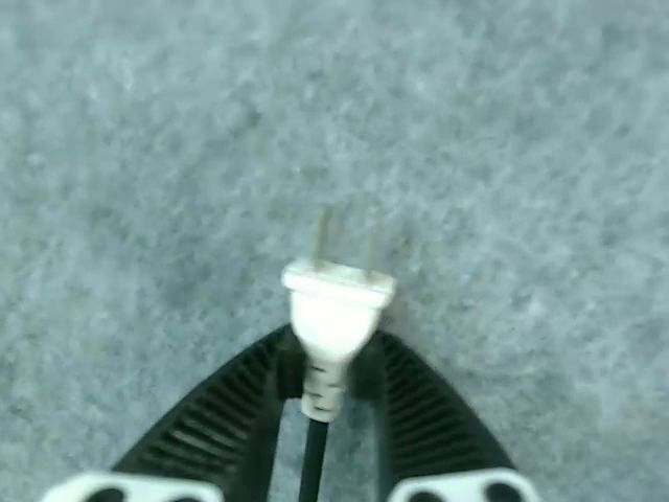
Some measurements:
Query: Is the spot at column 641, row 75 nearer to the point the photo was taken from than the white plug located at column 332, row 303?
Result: yes
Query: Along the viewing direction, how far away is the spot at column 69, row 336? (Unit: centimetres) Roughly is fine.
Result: 14 cm
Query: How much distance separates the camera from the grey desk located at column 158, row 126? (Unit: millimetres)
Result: 111 mm
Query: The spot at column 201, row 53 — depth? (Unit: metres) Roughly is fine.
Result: 0.10 m
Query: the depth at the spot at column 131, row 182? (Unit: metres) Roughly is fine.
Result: 0.12 m
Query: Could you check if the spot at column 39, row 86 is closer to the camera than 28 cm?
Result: yes
